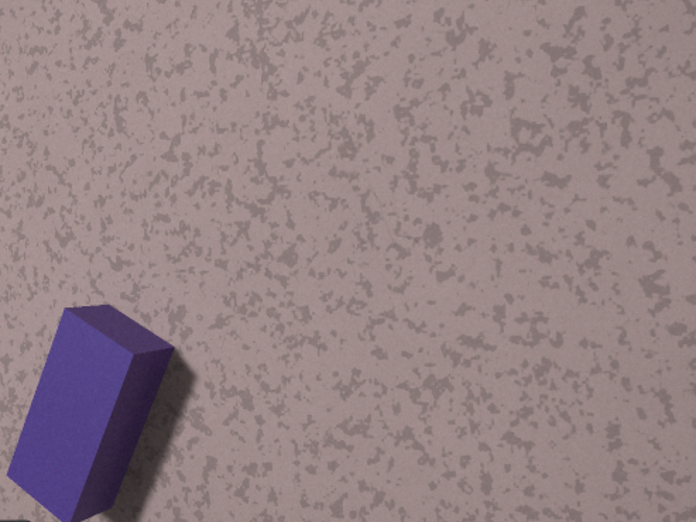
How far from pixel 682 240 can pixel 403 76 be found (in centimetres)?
6.3

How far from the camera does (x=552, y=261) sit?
0.450 feet

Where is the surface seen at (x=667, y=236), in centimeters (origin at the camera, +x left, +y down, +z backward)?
(-5.7, -0.4, -12.9)

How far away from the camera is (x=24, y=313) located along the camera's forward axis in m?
0.19

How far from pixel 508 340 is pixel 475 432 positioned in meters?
0.02

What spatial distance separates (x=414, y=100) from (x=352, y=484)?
0.273 feet

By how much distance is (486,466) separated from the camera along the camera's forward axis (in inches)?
5.60

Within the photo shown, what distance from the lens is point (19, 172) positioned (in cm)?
19.5

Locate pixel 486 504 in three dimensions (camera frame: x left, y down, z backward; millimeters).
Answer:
(-28, 49, -142)

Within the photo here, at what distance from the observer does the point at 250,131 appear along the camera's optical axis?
16.4 cm

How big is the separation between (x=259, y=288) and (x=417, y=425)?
4.7 cm

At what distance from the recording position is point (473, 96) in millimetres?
143

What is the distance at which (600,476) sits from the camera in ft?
0.44

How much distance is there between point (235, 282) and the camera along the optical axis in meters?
0.17
